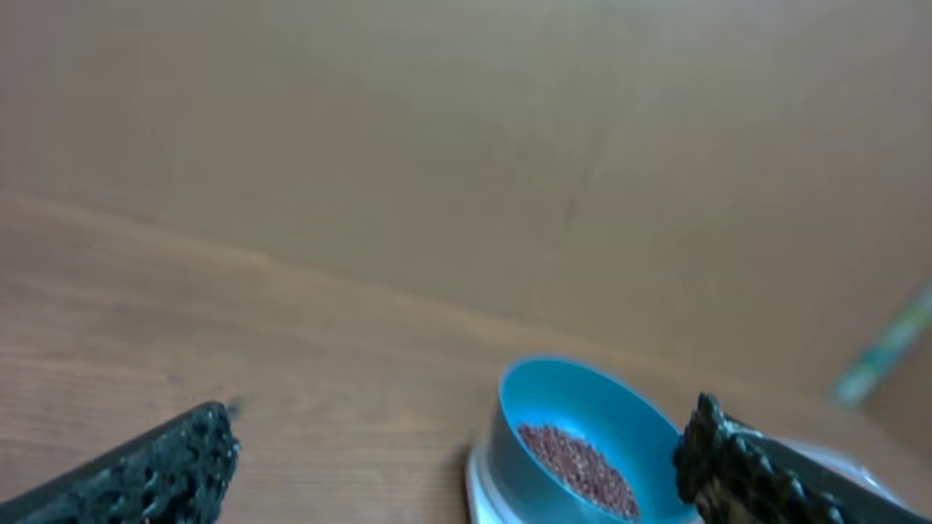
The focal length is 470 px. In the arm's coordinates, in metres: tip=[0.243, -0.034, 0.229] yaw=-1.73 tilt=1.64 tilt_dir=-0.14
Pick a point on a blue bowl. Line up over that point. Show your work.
Blue bowl: pixel (561, 393)
Spot straight below the gripper: below the picture
Gap right in the picture ≈ 0.162 m
Gap up in the picture ≈ 0.286 m
Picture right, in the arm's axes = (cos(yaw), sin(yaw)) = (cos(-1.73), sin(-1.73)) = (-0.159, -0.987)
Picture up, in the arm's axes = (-sin(yaw), cos(yaw)) = (0.987, -0.159)
Move = gap right * picture right + gap up * picture up = 0.162 * (-0.159, -0.987) + 0.286 * (0.987, -0.159) = (0.257, -0.205) m
Target = tip + move = (0.243, -0.034) + (0.257, -0.205) = (0.500, -0.239) m
Length of the move = sqrt(0.257^2 + (-0.205)^2) = 0.329 m
Lined up before moving (within 0.02 m)? 0.329 >= 0.02, so no
